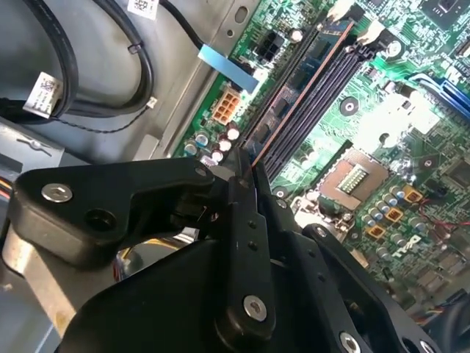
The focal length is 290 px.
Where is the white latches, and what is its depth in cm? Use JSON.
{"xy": [371, 30], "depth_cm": 14.8}
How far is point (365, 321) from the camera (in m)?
0.087
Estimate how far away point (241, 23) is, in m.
0.169
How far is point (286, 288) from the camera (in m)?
0.080
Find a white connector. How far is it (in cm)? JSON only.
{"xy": [224, 110], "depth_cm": 17.2}
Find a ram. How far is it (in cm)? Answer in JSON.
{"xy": [301, 77], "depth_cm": 16.9}
